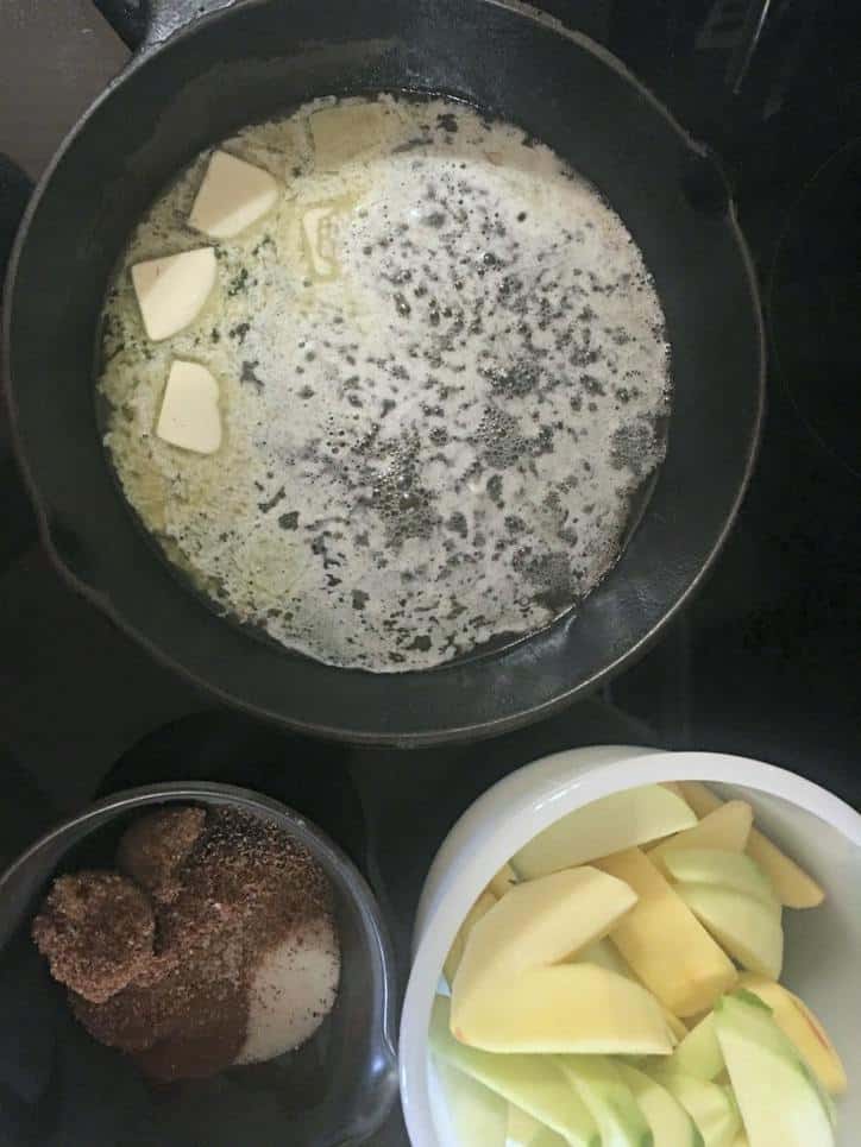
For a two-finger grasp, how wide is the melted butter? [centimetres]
21.1 cm

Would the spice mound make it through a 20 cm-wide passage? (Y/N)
Y

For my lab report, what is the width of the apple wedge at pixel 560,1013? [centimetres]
3.0 cm

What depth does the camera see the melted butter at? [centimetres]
65.1 cm

